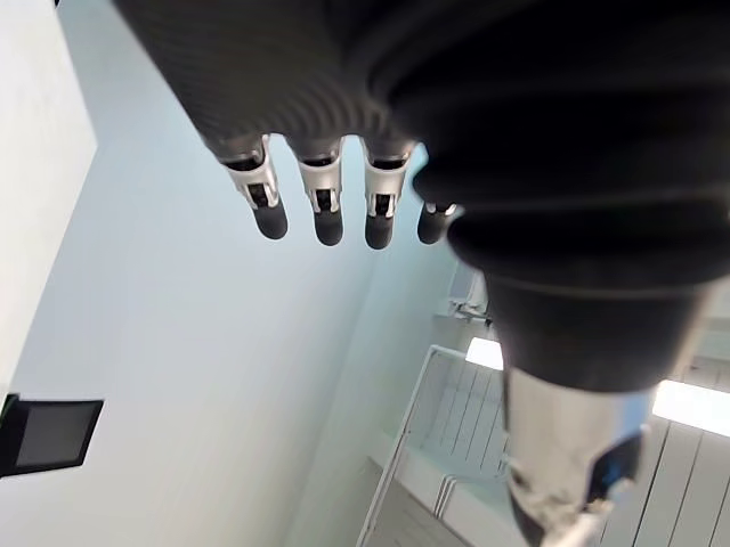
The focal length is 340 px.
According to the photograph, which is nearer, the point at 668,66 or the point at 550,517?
the point at 668,66

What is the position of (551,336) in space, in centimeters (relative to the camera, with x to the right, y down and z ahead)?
(3.1, 0.9, 6.1)

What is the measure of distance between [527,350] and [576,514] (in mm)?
102

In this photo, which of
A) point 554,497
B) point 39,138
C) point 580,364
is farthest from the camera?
point 39,138

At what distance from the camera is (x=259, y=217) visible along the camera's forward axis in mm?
167

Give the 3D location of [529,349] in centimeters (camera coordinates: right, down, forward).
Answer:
(2.9, 1.2, 6.5)

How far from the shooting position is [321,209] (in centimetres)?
18.1

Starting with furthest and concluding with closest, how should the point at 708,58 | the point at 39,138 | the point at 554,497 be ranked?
1. the point at 39,138
2. the point at 554,497
3. the point at 708,58

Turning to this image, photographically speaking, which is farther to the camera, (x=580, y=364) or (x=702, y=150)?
(x=580, y=364)

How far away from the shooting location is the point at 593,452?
0.095m

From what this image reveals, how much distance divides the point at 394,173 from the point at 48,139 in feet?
2.347

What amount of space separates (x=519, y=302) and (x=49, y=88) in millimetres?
717

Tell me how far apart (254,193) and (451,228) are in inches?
3.76

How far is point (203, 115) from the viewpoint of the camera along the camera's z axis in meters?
0.070

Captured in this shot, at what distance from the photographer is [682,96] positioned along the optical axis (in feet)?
0.126

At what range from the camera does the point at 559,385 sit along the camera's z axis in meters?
0.065

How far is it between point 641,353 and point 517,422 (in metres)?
0.055

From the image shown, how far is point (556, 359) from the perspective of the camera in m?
0.062

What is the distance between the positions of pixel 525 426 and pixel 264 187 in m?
0.119

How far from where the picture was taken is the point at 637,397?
0.065m

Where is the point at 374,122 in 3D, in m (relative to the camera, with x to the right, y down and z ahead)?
(0.000, -0.030, 0.064)

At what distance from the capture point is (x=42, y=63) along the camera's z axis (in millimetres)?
443

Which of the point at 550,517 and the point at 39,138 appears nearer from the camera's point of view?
the point at 550,517
